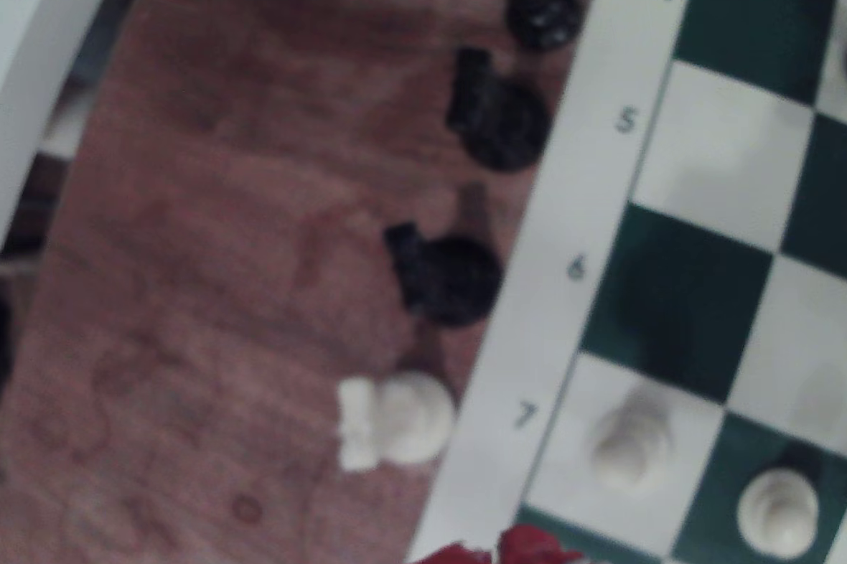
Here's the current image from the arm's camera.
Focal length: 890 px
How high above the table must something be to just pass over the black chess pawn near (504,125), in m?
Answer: Around 0.036 m
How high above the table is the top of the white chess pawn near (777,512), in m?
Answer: Around 0.030 m
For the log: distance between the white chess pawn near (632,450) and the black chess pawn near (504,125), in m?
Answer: Around 0.074 m
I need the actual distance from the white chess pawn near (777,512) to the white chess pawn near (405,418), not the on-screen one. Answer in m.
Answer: Around 0.083 m
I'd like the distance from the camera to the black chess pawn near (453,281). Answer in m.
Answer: Around 0.191 m
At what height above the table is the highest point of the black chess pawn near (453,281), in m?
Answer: Around 0.037 m
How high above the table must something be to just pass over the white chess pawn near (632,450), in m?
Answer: Around 0.029 m
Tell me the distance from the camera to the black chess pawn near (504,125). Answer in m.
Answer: Around 0.186 m
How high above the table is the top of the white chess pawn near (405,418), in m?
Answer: Around 0.037 m
